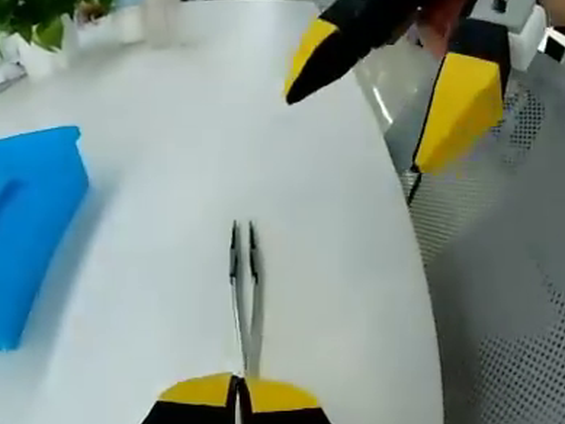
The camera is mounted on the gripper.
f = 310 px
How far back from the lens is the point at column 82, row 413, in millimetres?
It's about 102mm away.
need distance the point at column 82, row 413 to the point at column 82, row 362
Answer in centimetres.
That's roughly 2.9cm.
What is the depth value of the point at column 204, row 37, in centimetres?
Its depth is about 58.3cm.
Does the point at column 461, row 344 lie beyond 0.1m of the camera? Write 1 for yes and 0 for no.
1
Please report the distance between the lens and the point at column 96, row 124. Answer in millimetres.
Roughly 293mm from the viewpoint.
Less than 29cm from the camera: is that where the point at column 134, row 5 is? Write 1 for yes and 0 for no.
0
